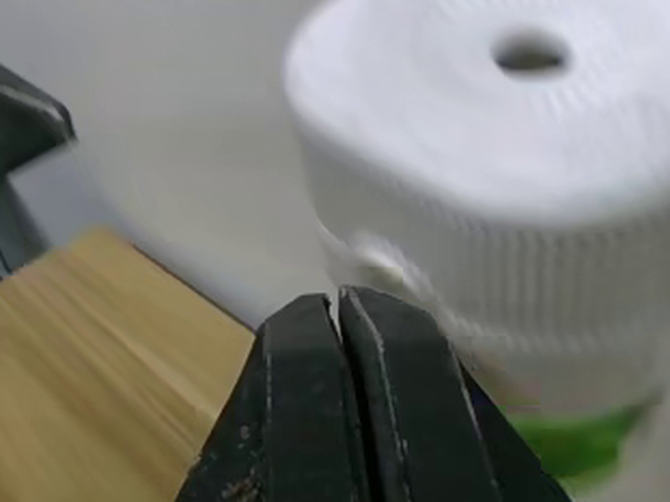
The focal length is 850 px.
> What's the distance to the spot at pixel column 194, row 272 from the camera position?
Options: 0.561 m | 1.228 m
0.561 m
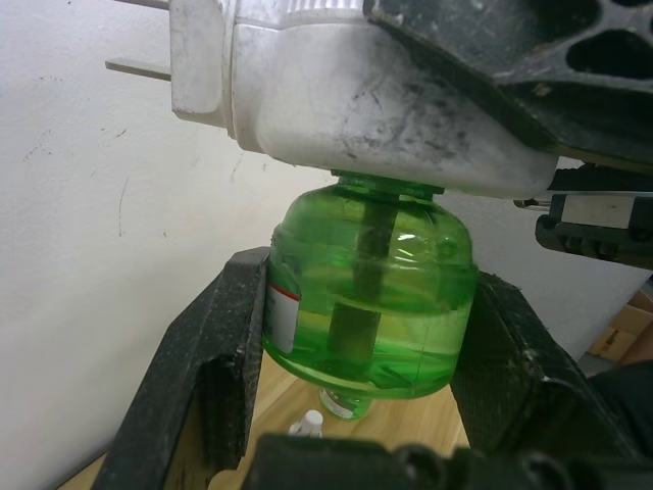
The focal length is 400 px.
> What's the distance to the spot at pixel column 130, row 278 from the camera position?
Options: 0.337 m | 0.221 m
0.221 m
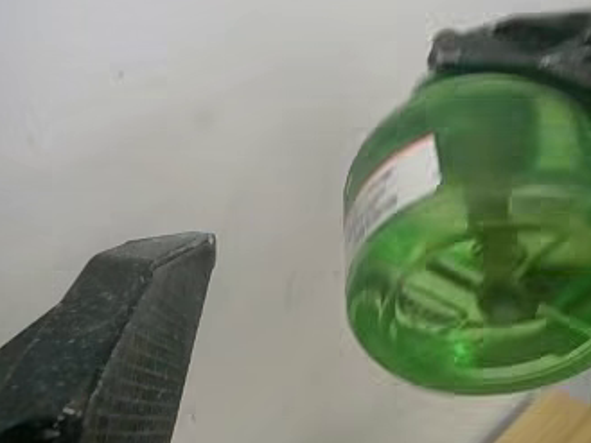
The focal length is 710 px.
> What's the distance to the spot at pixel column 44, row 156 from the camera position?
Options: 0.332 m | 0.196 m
0.196 m
